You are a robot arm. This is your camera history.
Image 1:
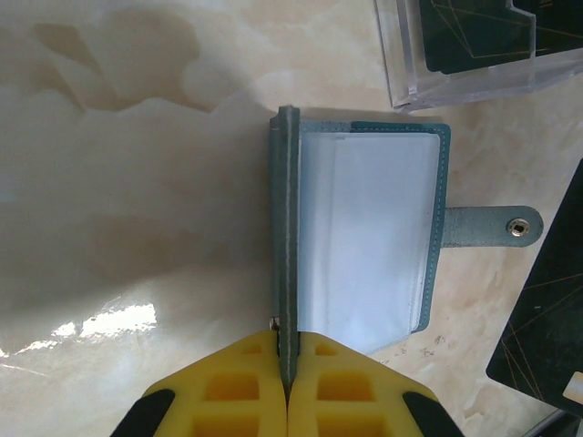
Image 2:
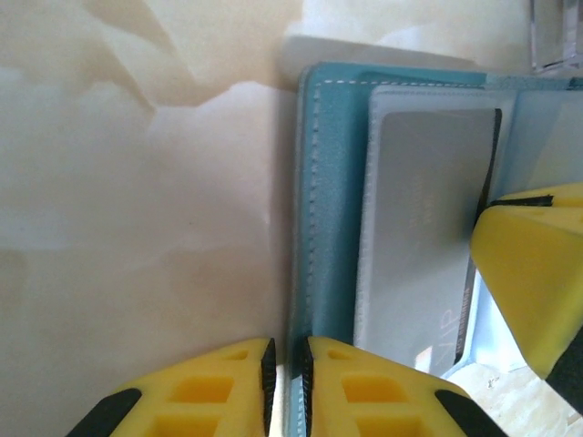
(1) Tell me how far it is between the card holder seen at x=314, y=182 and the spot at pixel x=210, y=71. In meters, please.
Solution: About 0.031 m.
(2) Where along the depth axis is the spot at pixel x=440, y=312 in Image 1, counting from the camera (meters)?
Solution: About 0.207 m from the camera.
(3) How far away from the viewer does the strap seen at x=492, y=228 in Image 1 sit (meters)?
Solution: 0.184 m.
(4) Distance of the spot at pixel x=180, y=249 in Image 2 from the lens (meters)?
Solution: 0.074 m, roughly.
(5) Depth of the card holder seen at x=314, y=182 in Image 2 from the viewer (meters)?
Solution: About 0.081 m.
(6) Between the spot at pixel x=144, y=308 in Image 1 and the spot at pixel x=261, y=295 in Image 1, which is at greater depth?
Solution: The spot at pixel x=261, y=295 in Image 1 is the more distant one.
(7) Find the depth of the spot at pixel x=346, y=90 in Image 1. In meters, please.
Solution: Its depth is about 0.136 m.
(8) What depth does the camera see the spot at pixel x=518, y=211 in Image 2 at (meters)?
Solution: 0.090 m.
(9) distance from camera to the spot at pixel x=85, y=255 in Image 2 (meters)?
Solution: Estimated at 0.066 m.
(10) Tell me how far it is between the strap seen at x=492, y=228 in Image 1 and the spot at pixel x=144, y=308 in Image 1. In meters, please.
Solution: About 0.170 m, straight-line.
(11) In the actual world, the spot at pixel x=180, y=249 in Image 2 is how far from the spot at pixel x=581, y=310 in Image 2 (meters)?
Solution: I'd say 0.083 m.
